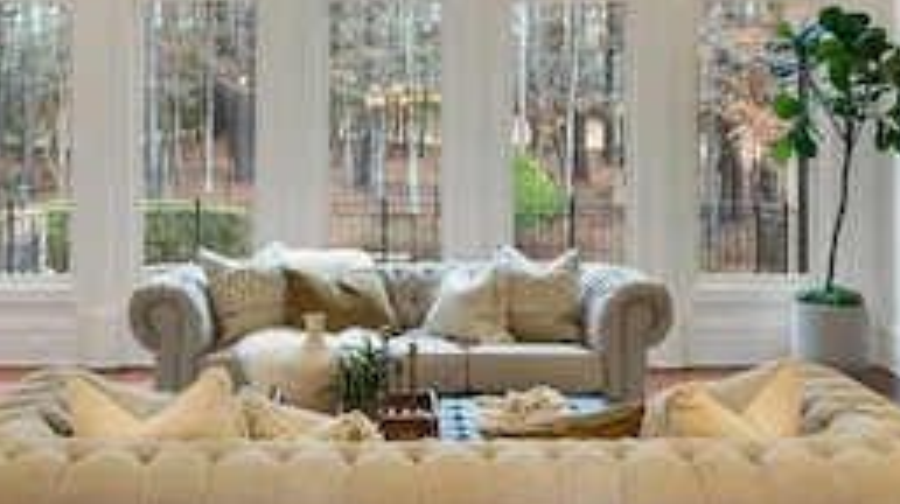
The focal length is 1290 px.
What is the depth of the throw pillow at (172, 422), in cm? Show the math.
Opposite edges: (67, 407), (241, 404)
Real span ≈ 37.7 cm
Span in the image = √((241 − 67)² + (407 − 404)²) = 174 px
Depth = focal length × real span / span in the image = 1290 × 37.7 / 174 = 279.5 cm
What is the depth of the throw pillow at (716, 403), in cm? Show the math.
Opposite edges: (648, 404), (803, 403)
Real span ≈ 34.6 cm
Span in the image = √((803 − 648)² + (404 − 403)²) = 155 px
Depth = focal length × real span / span in the image = 1290 × 34.6 / 155 = 288.0 cm
